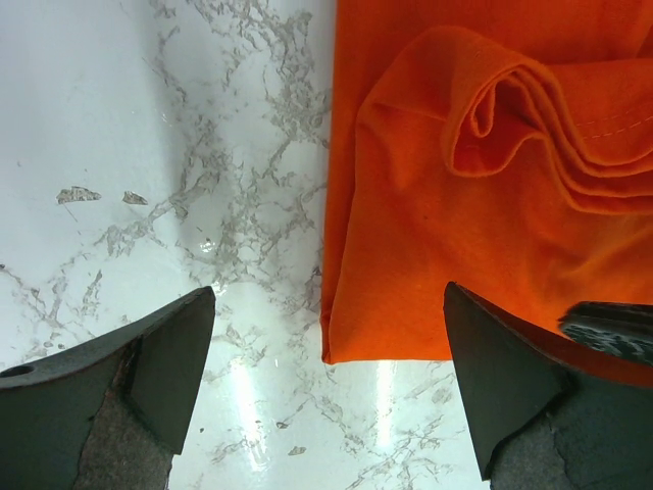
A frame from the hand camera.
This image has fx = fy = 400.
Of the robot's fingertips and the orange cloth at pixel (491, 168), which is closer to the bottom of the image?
The robot's fingertips.
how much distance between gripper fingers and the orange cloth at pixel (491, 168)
~7.1 cm.
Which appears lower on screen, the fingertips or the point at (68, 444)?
The point at (68, 444).
